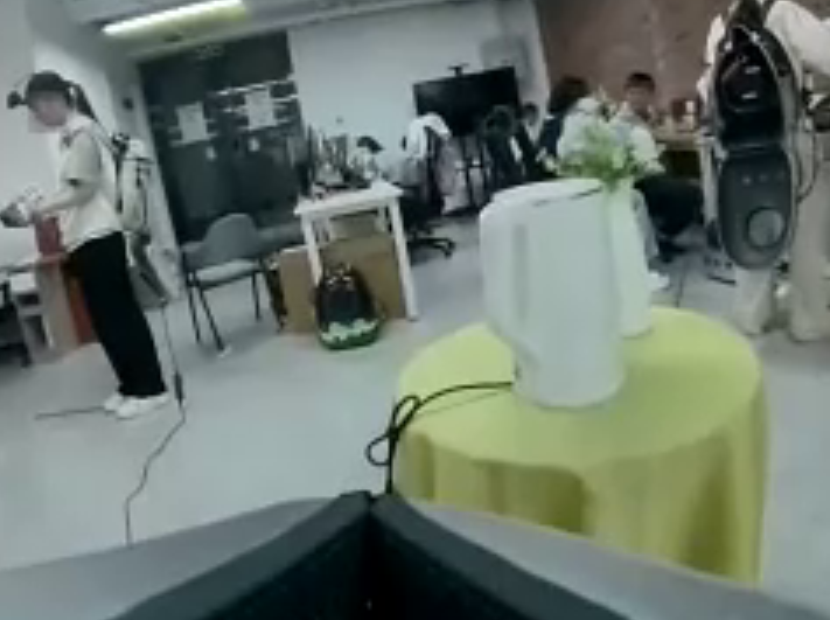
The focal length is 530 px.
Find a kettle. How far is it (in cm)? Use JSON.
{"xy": [548, 250], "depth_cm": 54.6}
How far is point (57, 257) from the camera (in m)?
3.406
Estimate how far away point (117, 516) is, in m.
1.536
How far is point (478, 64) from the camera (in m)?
4.860
